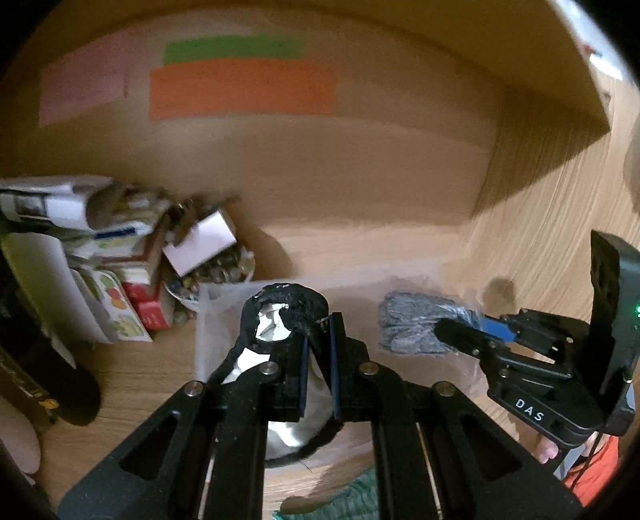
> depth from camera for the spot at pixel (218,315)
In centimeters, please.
20.8 cm.
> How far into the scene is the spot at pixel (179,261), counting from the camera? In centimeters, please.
20.7 cm.
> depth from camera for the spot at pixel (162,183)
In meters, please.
0.223 m.
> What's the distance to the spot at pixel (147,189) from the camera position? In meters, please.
0.212 m.
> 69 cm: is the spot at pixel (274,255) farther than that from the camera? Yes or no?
No.
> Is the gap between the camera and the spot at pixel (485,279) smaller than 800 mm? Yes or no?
Yes.
